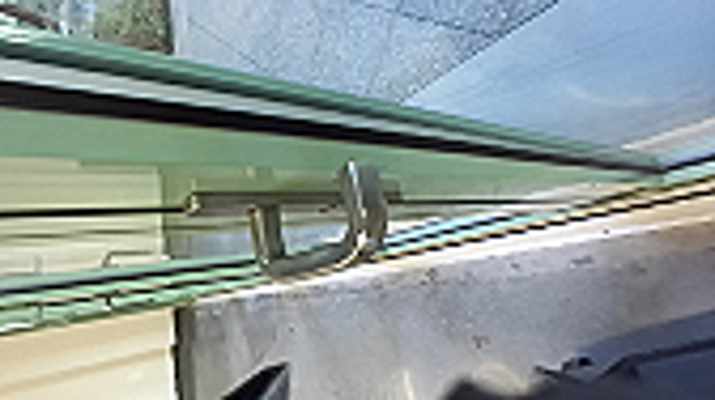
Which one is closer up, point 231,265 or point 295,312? Point 231,265.
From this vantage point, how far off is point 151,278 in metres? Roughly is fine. 1.1 m.
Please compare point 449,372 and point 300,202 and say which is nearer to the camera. Point 300,202.
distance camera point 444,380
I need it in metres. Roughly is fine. 1.5 m.
